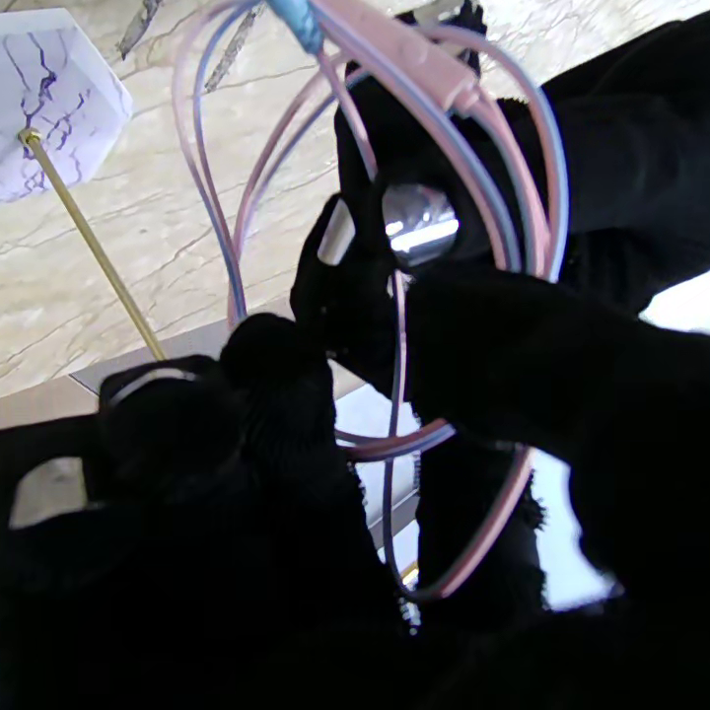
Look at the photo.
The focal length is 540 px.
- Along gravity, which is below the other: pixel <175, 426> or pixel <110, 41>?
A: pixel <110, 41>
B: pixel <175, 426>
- A
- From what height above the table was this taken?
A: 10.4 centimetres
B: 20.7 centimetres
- B
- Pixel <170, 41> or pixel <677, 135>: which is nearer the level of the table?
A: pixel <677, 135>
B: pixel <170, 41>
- B
